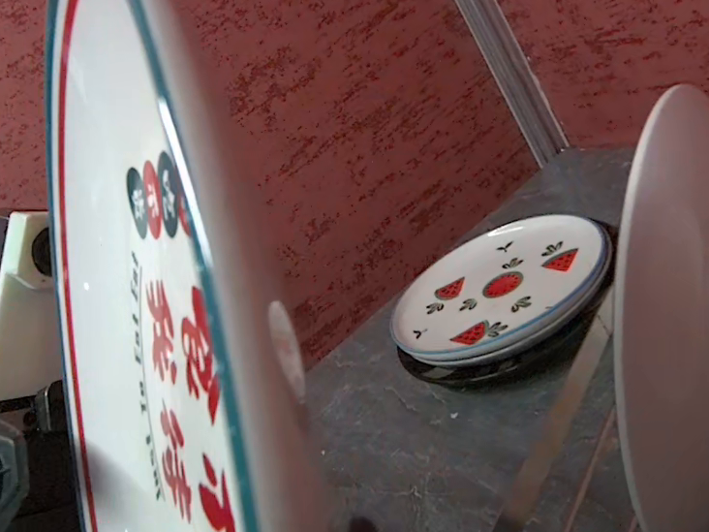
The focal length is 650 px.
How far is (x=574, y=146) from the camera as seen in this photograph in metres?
0.923

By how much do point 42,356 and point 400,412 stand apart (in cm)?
36.9

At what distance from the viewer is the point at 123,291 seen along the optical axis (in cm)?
17.3

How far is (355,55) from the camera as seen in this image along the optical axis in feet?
2.697

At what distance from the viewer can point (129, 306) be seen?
0.172 metres

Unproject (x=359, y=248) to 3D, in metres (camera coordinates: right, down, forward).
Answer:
(0.004, -0.025, 0.854)

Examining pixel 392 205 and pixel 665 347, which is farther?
pixel 392 205

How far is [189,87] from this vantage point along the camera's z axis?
70 millimetres

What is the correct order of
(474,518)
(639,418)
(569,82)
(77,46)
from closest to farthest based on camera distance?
1. (77,46)
2. (639,418)
3. (474,518)
4. (569,82)

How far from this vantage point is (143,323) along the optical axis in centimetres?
16.3

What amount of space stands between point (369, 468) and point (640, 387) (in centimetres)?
34.3

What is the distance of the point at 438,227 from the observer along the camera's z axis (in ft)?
2.942

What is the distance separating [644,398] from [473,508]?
0.235m

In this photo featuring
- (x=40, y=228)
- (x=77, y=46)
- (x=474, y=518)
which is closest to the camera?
(x=77, y=46)

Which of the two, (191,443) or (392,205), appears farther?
(392,205)

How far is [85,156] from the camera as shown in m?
0.168

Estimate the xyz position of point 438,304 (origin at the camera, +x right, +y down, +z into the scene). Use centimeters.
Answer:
(8.0, 3.2, 65.6)

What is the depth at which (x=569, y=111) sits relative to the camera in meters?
0.888

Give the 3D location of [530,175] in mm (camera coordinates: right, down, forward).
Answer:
(249, -126, 949)

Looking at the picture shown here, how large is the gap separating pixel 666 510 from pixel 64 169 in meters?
0.248

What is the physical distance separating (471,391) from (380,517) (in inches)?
4.94

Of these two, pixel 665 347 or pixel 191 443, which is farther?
pixel 665 347
